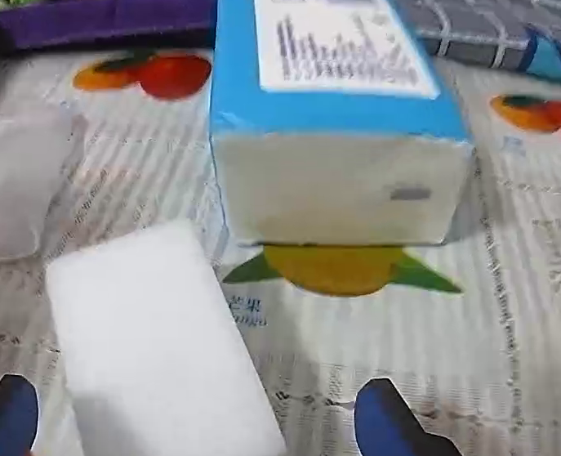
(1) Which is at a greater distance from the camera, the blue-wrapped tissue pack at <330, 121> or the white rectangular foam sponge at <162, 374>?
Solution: The blue-wrapped tissue pack.
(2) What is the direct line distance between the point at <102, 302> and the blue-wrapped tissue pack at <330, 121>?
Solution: Roughly 3.5 in.
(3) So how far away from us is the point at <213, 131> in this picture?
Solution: Roughly 6.1 in.
